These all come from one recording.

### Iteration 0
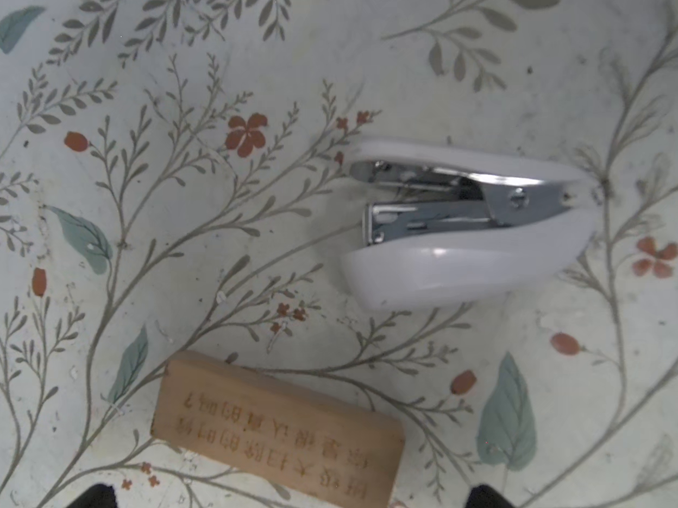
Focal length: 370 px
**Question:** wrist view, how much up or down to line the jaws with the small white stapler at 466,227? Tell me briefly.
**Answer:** Just 61 millimeters up.

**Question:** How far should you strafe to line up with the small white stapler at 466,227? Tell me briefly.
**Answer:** 44 millimeters to the right, roughly.


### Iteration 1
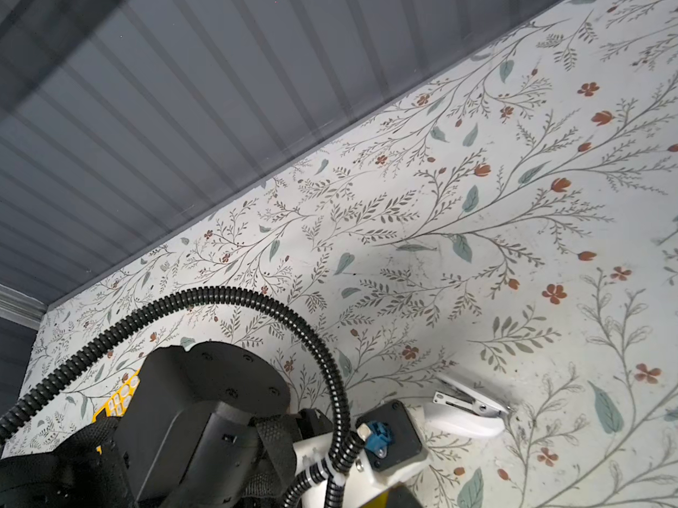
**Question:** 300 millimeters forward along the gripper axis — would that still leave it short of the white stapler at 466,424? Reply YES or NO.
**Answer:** NO

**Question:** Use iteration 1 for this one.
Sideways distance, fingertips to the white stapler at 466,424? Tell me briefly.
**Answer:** Approximately 139 millimeters to the right.

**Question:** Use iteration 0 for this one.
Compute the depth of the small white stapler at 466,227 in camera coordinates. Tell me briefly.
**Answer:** Estimated at 90 millimeters.

